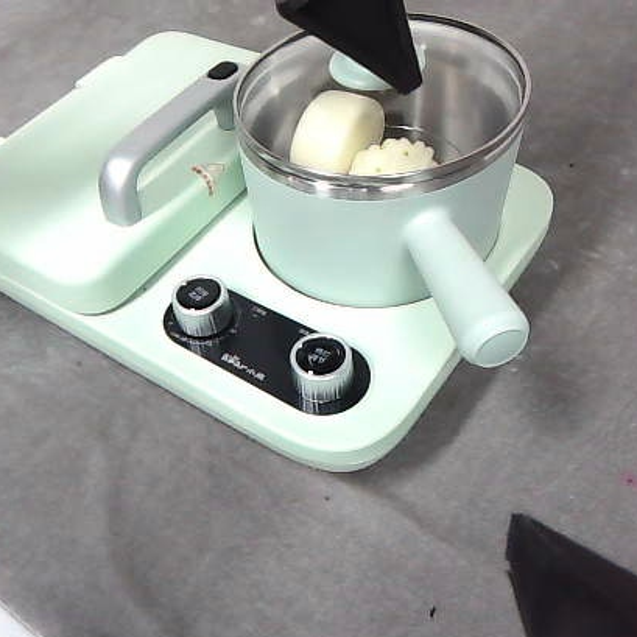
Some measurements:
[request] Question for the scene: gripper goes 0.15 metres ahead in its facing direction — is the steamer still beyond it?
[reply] yes
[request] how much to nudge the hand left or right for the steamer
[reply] 0.066 metres to the right
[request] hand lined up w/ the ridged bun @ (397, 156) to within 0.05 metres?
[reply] no
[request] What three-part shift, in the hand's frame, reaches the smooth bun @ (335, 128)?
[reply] 0.051 metres to the right, then 0.056 metres up, then 0.325 metres forward
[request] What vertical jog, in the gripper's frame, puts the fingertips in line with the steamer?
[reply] 0.007 metres up
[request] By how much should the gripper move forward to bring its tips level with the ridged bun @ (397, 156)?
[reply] 0.314 metres
